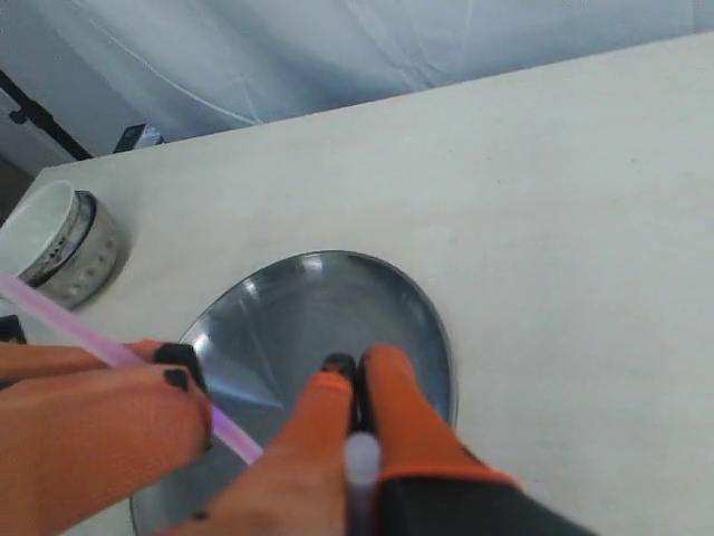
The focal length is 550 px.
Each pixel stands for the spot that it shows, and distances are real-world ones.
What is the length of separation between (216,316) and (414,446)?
0.42 meters

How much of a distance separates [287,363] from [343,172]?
7.86 inches

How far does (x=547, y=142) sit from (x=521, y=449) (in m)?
0.24

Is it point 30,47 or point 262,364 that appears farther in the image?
point 30,47

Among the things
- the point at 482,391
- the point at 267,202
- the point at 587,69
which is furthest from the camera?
the point at 267,202

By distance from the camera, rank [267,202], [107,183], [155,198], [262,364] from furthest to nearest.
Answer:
[107,183] → [155,198] → [267,202] → [262,364]

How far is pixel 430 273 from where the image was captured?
42.1 cm

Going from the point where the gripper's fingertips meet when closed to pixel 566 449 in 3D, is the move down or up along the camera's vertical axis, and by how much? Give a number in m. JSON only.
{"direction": "down", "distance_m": 0.080}

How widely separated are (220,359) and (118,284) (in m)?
0.20

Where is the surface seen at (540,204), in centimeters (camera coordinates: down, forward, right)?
(-3.0, 41.1, 13.8)

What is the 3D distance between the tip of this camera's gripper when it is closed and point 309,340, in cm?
31.6

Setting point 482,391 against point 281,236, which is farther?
point 281,236

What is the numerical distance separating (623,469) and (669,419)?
0.121 feet

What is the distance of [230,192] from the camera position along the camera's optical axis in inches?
23.69

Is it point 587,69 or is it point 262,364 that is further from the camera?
point 587,69

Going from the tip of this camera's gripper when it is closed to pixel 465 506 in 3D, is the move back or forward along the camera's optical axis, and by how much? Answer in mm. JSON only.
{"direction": "back", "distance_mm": 57}

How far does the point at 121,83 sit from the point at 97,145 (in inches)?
21.16

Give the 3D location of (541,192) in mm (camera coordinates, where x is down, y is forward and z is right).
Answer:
(-40, 418, 141)

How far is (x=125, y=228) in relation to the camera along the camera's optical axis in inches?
25.79

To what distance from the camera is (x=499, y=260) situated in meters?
0.40

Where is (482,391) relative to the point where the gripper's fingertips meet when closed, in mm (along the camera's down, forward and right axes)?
(59, 229, 79)

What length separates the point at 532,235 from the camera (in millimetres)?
399

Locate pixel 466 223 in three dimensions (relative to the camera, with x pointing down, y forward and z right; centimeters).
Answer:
(-1.7, 43.1, 8.8)

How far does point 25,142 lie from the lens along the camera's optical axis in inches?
59.87

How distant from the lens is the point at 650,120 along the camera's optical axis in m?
0.41

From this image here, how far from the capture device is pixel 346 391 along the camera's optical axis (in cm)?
9.7

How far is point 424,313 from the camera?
15.22 inches
